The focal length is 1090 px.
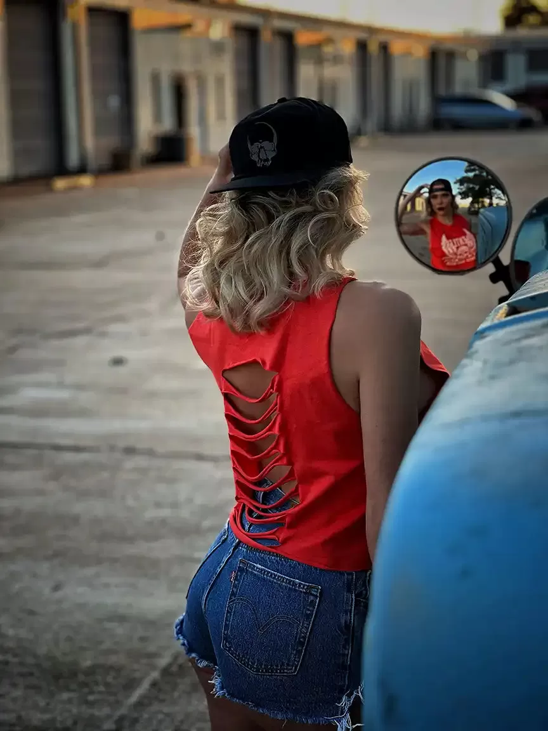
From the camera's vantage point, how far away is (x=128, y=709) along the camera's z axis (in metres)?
3.55

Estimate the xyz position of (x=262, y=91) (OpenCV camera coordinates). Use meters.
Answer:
(-0.39, -9.17, 36.69)

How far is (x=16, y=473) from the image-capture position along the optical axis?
19.3ft

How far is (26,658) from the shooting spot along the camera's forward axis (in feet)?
12.7

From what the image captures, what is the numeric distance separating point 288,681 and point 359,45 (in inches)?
1826

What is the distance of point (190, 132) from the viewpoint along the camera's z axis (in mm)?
32719

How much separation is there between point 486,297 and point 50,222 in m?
8.82

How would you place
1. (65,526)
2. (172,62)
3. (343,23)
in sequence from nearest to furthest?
(65,526)
(172,62)
(343,23)

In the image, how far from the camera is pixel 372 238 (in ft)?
48.4

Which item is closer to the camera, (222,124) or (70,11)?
(70,11)

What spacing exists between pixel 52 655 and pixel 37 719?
0.43 m

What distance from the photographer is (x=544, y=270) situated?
7.16 ft

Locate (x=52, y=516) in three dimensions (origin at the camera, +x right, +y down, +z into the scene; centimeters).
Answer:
(-106, 73, 526)

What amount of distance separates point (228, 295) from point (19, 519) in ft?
11.5

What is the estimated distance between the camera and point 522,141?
34.7 meters

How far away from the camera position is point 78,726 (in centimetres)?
344

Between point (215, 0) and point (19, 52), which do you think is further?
point (215, 0)

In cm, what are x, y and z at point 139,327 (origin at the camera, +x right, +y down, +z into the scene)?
(-116, -33, 947)

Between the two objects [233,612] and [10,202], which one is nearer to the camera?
[233,612]

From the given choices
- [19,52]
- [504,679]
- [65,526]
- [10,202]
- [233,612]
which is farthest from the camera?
[19,52]

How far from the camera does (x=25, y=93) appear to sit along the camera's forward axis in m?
25.6

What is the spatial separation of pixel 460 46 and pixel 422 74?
217 inches

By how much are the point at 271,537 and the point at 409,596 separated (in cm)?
95
